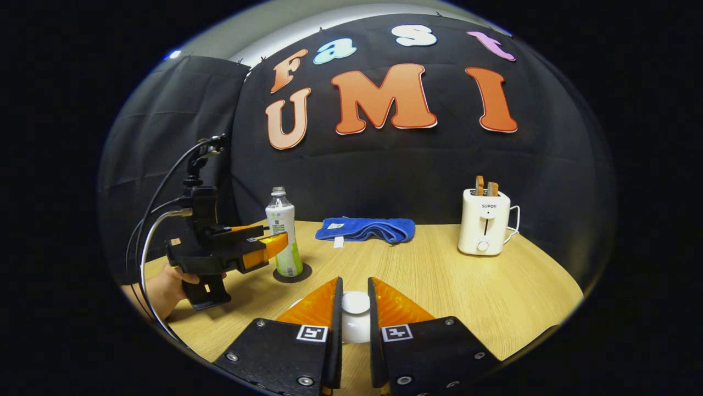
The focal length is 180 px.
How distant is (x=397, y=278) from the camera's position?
0.310 m

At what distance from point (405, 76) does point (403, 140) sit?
274mm

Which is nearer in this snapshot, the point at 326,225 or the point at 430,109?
the point at 430,109

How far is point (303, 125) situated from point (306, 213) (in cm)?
43.0

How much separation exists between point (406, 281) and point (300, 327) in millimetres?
282

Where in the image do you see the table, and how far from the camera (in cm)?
[467,286], 22.9 cm

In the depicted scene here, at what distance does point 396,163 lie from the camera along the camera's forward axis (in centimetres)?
53.6

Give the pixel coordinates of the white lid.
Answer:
[355, 303]

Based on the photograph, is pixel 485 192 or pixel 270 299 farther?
pixel 485 192

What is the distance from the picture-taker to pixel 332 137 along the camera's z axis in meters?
0.598

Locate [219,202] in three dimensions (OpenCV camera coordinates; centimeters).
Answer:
(-75.2, -0.4, 77.0)

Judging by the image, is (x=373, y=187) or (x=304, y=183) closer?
(x=373, y=187)

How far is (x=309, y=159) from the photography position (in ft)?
2.172

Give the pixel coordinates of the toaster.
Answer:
[484,221]

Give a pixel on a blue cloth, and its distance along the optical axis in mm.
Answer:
[366, 227], 529 mm

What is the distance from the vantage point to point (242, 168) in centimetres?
83.0

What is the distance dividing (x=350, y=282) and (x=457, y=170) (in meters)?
0.462

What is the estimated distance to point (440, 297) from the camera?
0.223 m

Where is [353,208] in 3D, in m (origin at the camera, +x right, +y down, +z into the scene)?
(0.002, 0.023, 0.652)

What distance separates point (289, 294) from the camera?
0.915ft

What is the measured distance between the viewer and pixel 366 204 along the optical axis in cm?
62.8
